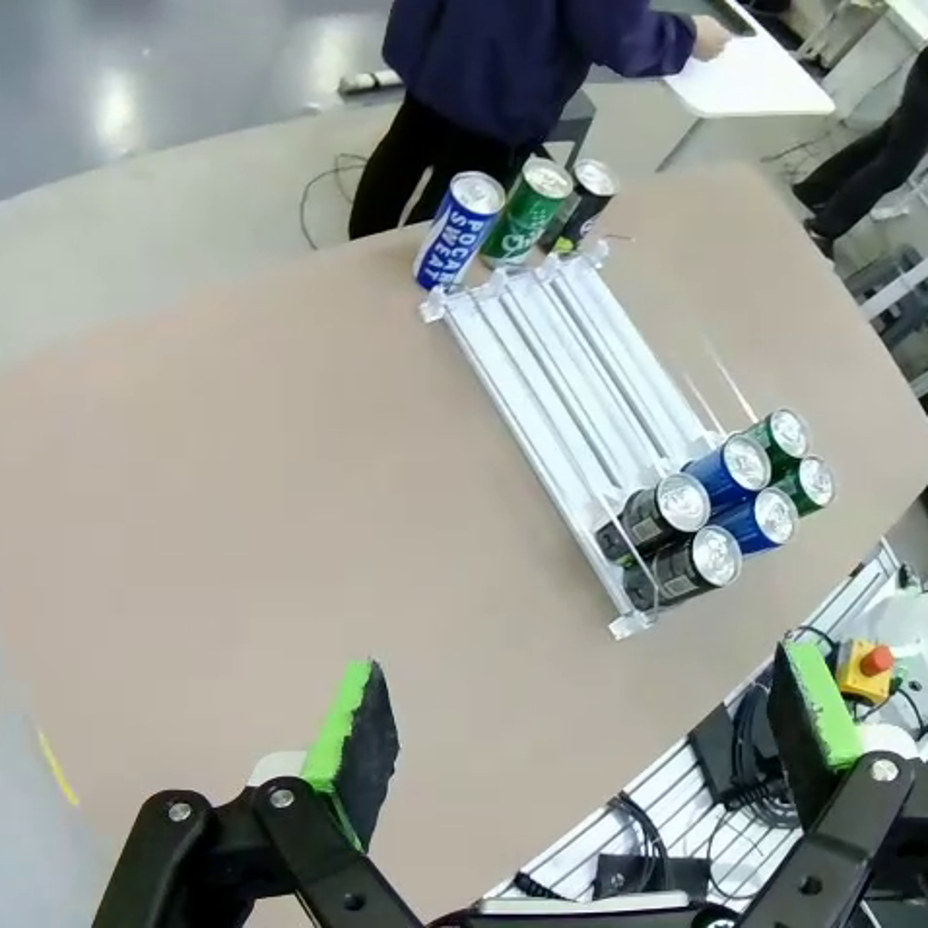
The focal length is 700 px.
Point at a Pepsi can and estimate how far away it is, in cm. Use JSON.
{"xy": [765, 521], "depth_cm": 58.6}
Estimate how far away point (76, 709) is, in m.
0.44
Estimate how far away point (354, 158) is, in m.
1.86
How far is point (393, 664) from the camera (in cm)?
55.4
